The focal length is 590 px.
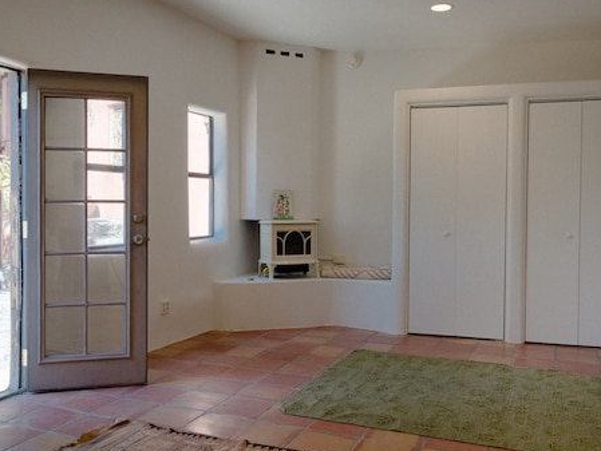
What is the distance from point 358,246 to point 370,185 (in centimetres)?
65

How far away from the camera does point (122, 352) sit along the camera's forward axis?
12.4 feet

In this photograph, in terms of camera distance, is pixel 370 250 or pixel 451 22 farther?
pixel 370 250

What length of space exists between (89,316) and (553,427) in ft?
9.22

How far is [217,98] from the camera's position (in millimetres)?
5479

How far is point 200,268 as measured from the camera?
527 centimetres

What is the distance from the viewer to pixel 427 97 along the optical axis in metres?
5.22

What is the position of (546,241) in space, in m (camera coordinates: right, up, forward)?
(2.07, -0.14, 5.02)

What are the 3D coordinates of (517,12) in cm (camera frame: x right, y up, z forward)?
(173, 170, 476)

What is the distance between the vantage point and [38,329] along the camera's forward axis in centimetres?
358

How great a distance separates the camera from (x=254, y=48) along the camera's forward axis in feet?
19.0

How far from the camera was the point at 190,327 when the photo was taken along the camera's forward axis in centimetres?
515

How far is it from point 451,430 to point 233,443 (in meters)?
1.14

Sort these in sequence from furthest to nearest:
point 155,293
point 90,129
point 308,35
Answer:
point 308,35 > point 155,293 > point 90,129

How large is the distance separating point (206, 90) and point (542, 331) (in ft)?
11.9

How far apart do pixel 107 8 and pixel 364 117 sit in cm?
285

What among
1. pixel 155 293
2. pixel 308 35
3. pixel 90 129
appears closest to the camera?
pixel 90 129

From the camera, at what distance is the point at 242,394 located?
3630 millimetres

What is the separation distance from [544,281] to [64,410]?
3.86 metres

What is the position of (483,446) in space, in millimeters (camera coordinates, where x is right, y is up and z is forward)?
(895, -1080, 2898)

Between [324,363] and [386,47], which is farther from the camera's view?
[386,47]

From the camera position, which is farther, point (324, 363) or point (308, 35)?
point (308, 35)

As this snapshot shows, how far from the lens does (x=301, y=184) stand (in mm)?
5998
